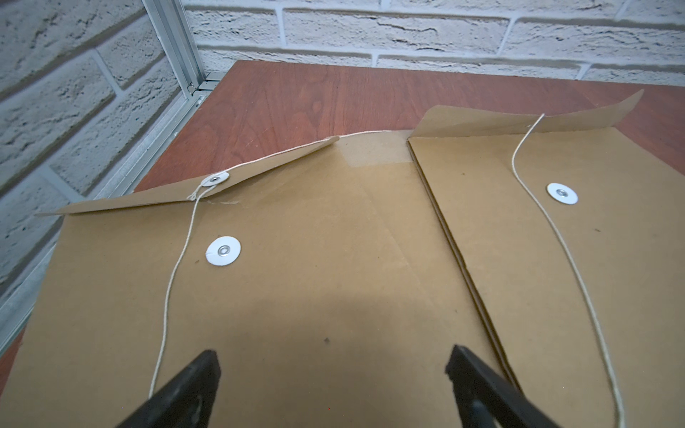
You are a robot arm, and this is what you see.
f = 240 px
Query: Report the distance the round white button at x=223, y=250 lies ahead of the fingertips along the gripper's heading. I need it in mm. Reply in plain English.
Result: 90 millimetres from the fingertips.
Query: How far does the round white button at x=223, y=250 sit to either side of the jaws (mm)? Reply in plain English.
Result: That's 86 millimetres to the left.
